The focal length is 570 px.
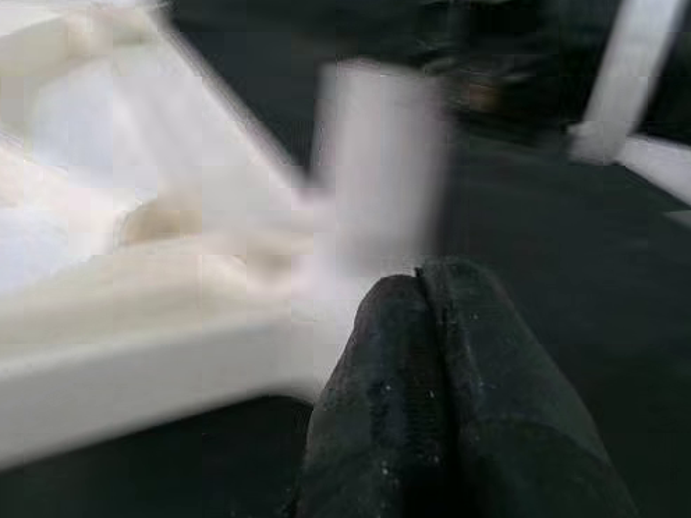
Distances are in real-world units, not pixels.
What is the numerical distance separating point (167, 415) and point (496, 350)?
15.6 centimetres

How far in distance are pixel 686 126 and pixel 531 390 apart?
0.095 meters

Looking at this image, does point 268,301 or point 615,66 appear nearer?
point 615,66

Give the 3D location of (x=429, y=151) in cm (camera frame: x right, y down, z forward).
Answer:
(2.4, -3.0, 15.8)

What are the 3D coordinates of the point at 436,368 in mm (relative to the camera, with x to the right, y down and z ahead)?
(11, 13, 69)

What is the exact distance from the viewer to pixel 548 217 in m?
0.347

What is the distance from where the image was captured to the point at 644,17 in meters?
0.111

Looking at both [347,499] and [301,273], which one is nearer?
[347,499]

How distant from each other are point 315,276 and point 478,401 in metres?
0.140

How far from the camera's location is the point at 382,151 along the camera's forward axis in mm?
161

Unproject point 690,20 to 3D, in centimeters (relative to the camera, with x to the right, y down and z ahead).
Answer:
(7.1, -4.9, 11.0)

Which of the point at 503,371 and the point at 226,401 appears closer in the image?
the point at 503,371

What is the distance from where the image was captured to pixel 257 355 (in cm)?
20.1

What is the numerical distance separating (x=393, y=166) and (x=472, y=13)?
5.3 cm

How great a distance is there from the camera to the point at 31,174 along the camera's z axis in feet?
0.951

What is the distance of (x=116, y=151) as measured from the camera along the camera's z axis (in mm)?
314

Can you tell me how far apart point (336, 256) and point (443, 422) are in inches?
5.22

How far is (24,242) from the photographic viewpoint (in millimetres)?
254

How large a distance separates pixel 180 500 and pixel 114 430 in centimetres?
3.5

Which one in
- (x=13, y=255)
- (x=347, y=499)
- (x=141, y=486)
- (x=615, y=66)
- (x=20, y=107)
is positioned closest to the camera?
(x=347, y=499)

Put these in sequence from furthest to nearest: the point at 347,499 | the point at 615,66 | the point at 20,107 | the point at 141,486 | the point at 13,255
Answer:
the point at 20,107
the point at 13,255
the point at 141,486
the point at 615,66
the point at 347,499

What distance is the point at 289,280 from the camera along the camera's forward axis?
20.2cm

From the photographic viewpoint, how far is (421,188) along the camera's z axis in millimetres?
169
